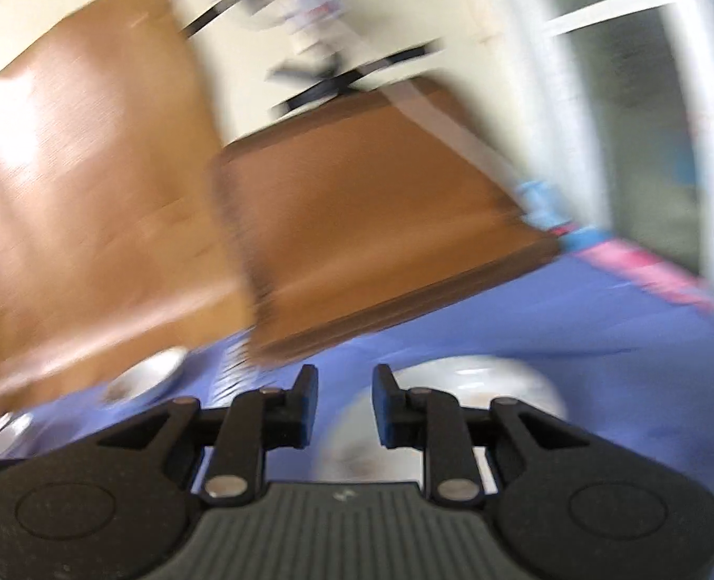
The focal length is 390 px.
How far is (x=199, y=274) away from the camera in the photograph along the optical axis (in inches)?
20.78

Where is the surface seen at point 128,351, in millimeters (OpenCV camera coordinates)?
(-351, 97, 528)

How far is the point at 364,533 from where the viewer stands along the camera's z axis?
0.047 m

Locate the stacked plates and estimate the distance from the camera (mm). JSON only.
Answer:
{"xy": [485, 384], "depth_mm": 202}

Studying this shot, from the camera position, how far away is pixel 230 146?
467 mm

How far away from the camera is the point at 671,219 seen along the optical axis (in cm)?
35.3

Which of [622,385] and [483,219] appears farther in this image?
[483,219]

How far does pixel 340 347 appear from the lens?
1.111 feet

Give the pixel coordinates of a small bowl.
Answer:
(144,382)

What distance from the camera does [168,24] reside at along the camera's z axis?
0.392m

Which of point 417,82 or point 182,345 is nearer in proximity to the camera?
point 417,82

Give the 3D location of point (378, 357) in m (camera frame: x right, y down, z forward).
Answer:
(0.017, 0.053, 0.301)

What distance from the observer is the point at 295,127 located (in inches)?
18.02

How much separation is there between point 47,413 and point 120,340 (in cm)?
18.0

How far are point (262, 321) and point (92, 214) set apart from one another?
30.8 cm

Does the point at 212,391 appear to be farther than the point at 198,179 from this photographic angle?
No

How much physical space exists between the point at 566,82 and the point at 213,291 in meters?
0.579

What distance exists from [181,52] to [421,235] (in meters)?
0.402

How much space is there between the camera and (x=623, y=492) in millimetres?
48
